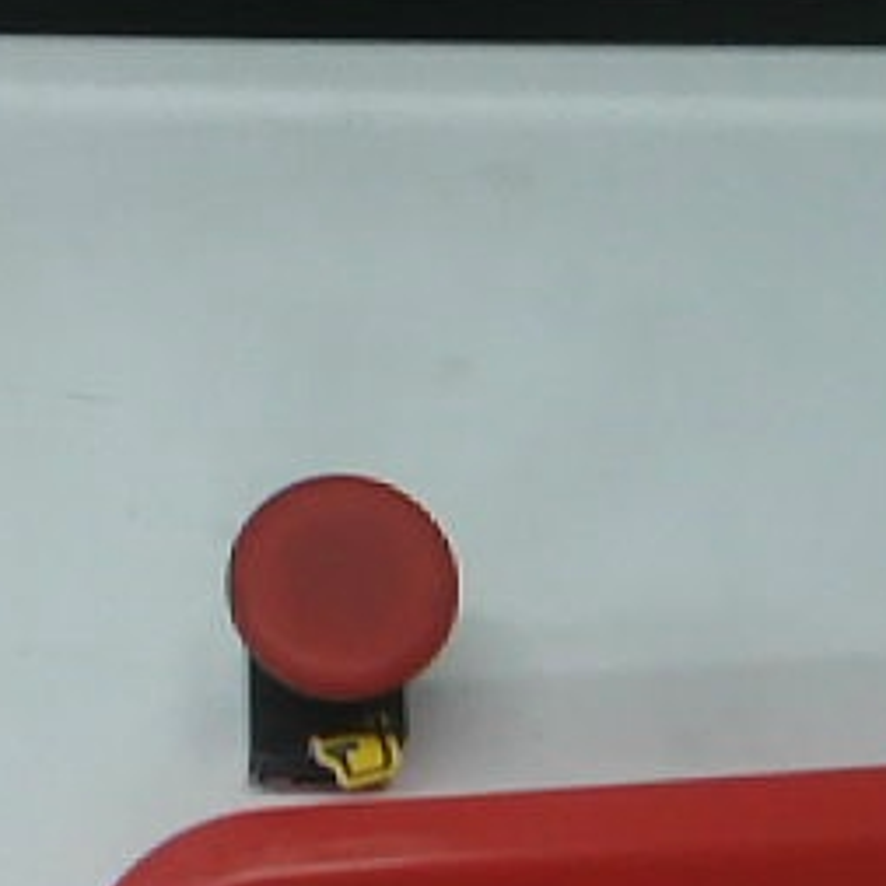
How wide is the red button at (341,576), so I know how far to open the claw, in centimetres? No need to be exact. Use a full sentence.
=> Measured across, the red button at (341,576) comes to 4 cm.
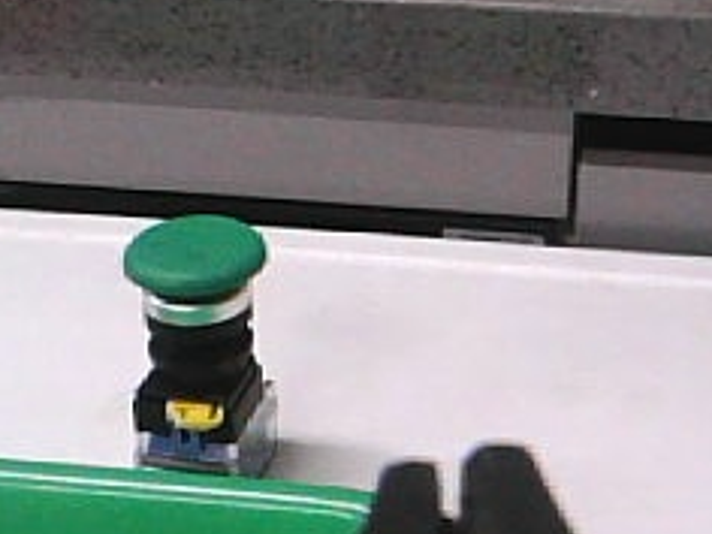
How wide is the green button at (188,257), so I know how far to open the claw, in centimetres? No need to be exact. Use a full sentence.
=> Measured across, the green button at (188,257) comes to 4 cm.
